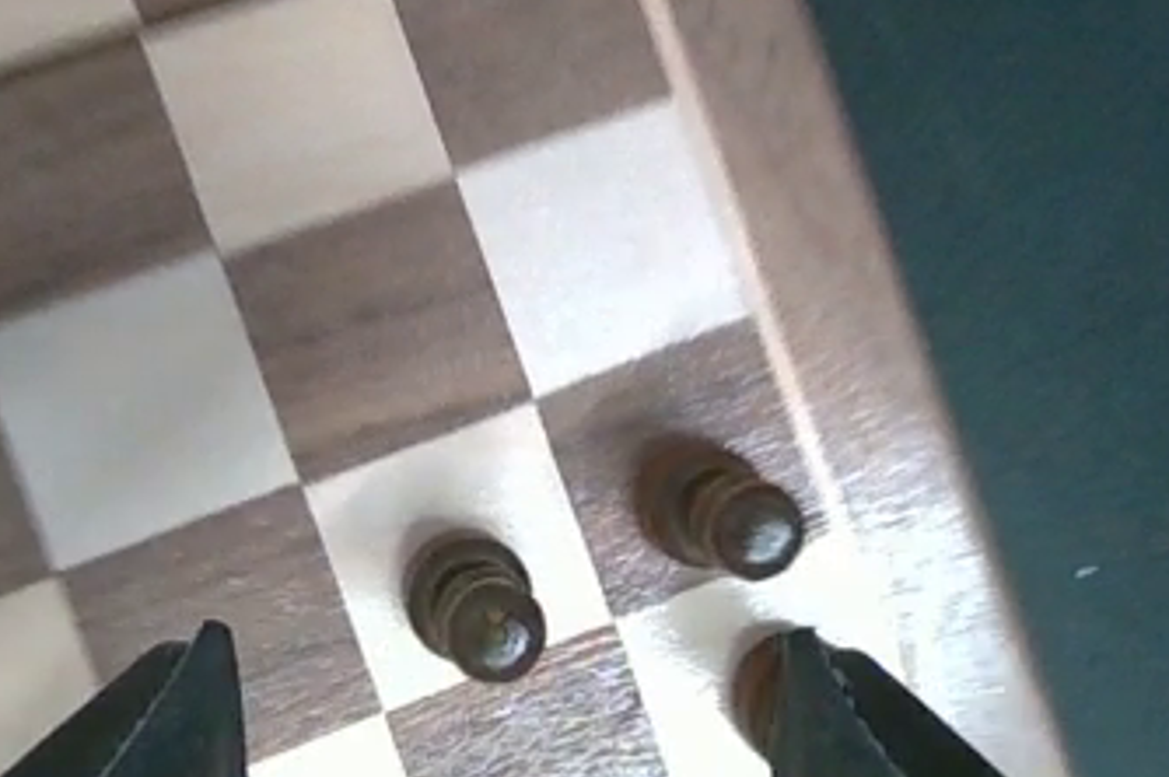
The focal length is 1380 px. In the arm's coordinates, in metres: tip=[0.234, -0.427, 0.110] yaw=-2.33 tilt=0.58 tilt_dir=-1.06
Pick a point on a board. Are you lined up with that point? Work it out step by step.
Board: at (85, 169)
Spot straight below the gripper: (411, 581)
Gap right in the picture ≈ -0.039 m
Gap up in the picture ≈ 0.048 m
Picture right, in the arm's axes = (cos(yaw), sin(yaw)) = (cos(-2.33), sin(-2.33)) = (-0.688, -0.725)
Picture up, in the arm's axes = (-sin(yaw), cos(yaw)) = (0.725, -0.688)
Move = gap right × picture right + gap up × picture up = -0.039 × (-0.688, -0.725) + 0.048 × (0.725, -0.688) = (0.062, -0.005) m
Goal = tip + move = (0.234, -0.427) + (0.062, -0.005) = (0.296, -0.432) m
Length of the move = √(0.062² + (-0.005)²) = 0.062 m
Lined up (within 0.02 m)? 0.062 ≥ 0.02, so no
